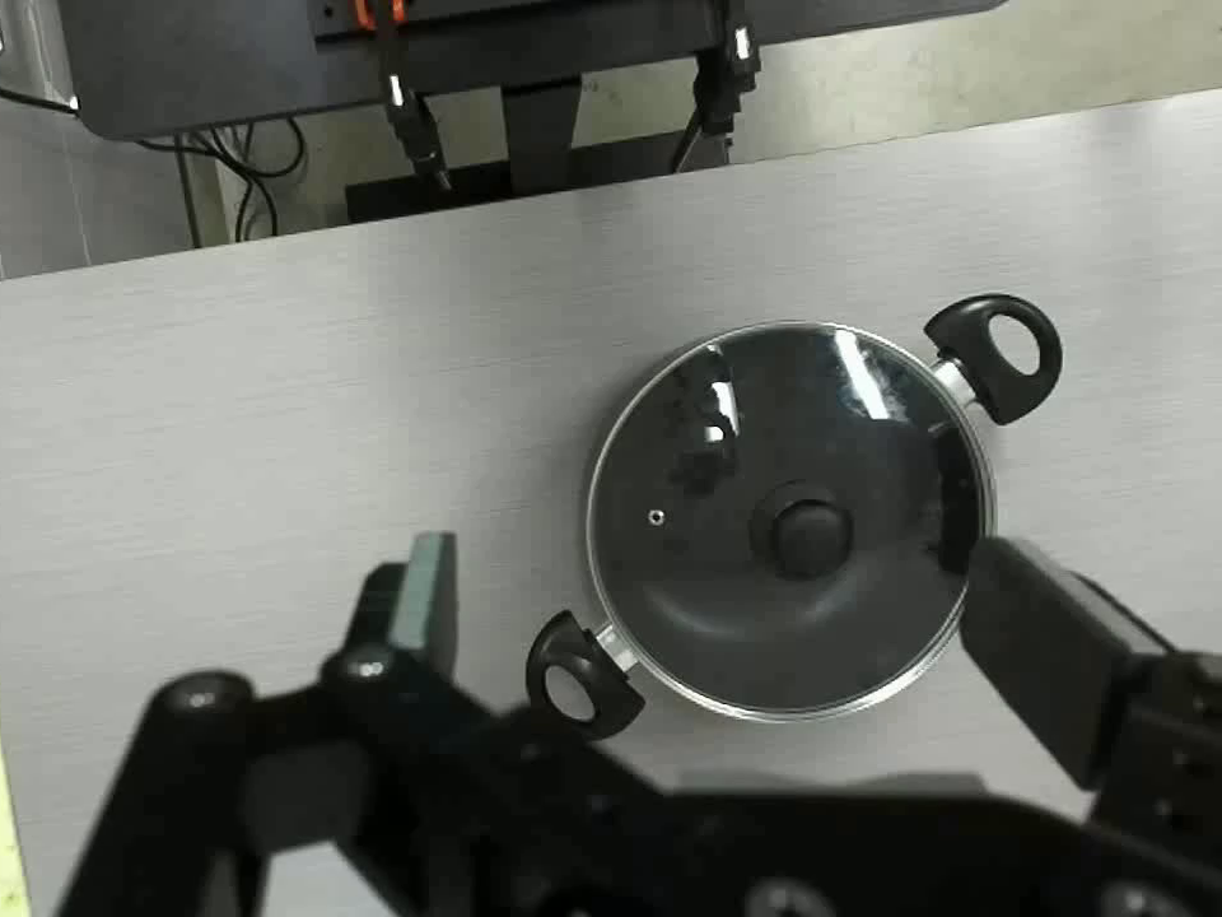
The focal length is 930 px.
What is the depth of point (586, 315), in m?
0.685
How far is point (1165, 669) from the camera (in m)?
0.118
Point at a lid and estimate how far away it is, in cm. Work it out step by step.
Pixel: (733, 611)
Edge pixels: (723, 710), (845, 328)
Size in pixels = sqrt((845 - 723)^2 + (710 - 328)^2) = 401 px
Actual size ≈ 25.0 cm
Depth = focal length * actual size / size in pixels = 930 * 25.0 / 401 = 58.0 cm
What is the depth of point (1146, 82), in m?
1.596
